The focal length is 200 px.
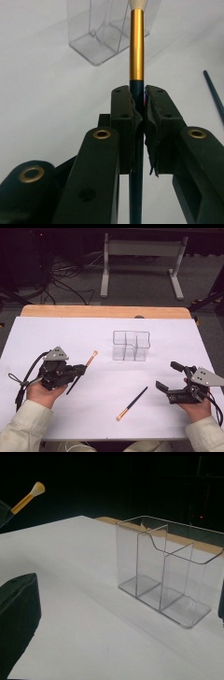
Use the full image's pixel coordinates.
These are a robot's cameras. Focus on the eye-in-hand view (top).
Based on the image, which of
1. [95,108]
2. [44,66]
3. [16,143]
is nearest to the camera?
[16,143]

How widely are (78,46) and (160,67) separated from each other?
0.394 ft

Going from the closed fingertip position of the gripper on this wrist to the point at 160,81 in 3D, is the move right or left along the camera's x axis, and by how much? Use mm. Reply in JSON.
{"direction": "right", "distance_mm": 57}

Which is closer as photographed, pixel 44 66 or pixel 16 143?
pixel 16 143

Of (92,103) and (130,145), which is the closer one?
(130,145)

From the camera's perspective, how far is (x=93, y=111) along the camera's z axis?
0.779ft

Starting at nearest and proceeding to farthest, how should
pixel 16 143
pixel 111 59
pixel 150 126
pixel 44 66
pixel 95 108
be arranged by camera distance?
pixel 150 126
pixel 16 143
pixel 95 108
pixel 44 66
pixel 111 59

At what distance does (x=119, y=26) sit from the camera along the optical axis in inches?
9.88

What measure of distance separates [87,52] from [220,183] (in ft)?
0.84

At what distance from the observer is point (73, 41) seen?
0.28 metres

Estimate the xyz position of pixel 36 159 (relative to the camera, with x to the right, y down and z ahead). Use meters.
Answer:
(-0.073, 0.046, 0.201)

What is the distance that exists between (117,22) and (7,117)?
16.4 cm

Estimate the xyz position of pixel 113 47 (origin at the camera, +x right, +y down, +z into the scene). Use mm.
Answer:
(2, -88, 275)

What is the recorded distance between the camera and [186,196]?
0.234 ft

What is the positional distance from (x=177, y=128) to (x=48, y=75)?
21.6 cm

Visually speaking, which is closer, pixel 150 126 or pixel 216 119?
pixel 150 126

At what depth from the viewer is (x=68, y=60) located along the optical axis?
0.28 metres

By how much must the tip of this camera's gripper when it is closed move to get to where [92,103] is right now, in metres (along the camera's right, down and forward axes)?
(-0.033, -0.006, 0.137)

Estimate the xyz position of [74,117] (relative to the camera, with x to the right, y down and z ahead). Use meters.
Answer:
(-0.042, 0.007, 0.230)

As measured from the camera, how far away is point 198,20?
0.38 metres

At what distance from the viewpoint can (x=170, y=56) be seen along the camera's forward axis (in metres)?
0.31

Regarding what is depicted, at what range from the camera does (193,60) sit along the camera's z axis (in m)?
0.31

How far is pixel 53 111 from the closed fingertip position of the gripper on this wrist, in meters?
0.14

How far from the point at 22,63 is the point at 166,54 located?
207mm

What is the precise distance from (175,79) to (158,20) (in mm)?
142

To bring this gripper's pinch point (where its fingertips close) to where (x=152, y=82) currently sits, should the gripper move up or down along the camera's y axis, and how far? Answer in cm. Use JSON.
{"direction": "up", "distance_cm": 3.6}

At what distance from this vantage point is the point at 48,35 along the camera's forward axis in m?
0.30
